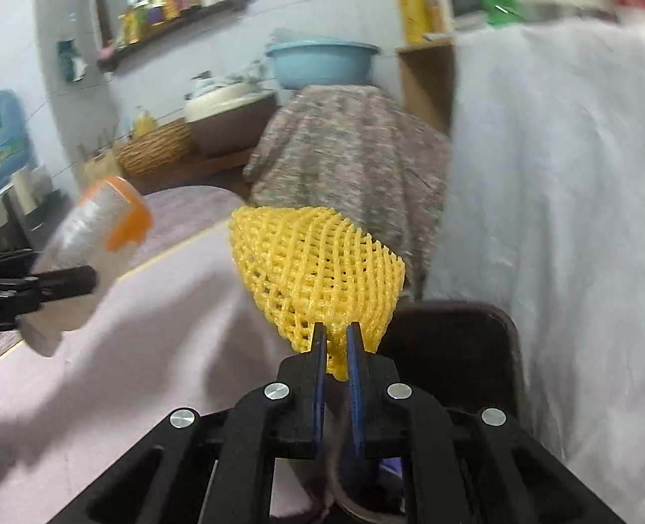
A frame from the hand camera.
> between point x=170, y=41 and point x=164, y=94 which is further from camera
point x=164, y=94
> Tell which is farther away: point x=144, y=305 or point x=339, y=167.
point x=339, y=167
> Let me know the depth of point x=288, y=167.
~78.6 centimetres
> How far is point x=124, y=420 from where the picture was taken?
~17.4 centimetres
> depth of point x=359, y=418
~7.5 centimetres
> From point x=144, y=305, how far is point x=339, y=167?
~62.2 centimetres
